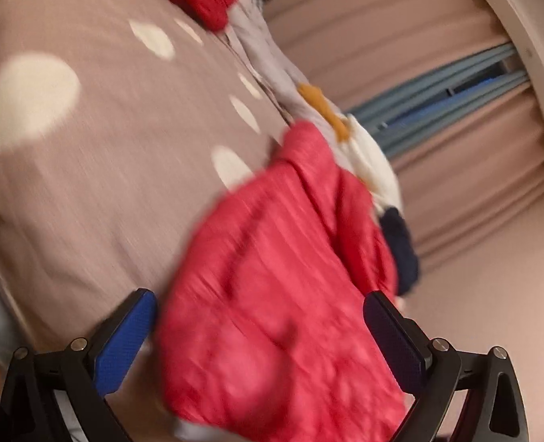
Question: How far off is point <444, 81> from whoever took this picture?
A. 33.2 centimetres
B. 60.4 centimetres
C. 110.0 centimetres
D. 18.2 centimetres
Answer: C. 110.0 centimetres

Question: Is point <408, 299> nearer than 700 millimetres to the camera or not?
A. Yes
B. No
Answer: B. No

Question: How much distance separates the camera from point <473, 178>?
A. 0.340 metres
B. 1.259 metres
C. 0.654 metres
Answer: B. 1.259 metres

